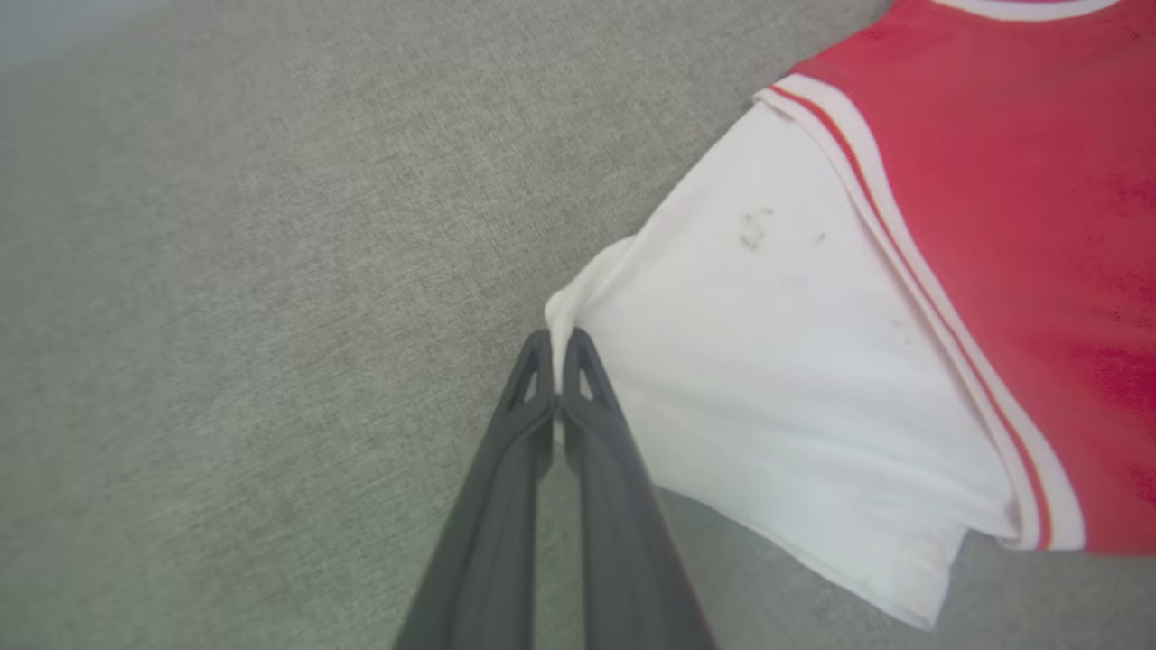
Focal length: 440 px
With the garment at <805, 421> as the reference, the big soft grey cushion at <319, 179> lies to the left in the picture.
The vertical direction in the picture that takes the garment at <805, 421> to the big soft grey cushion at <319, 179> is up.
